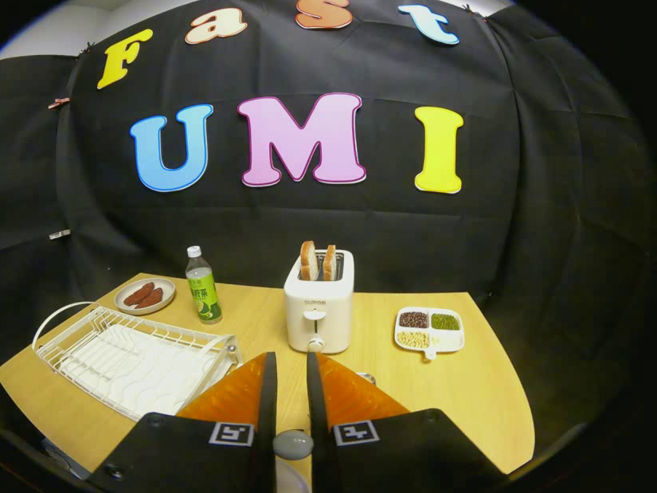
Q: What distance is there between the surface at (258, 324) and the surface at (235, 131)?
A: ~58.8 cm
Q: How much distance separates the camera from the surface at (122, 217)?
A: ~72.2 cm
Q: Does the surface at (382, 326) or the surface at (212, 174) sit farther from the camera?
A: the surface at (212, 174)
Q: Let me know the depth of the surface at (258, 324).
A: ~55.4 cm
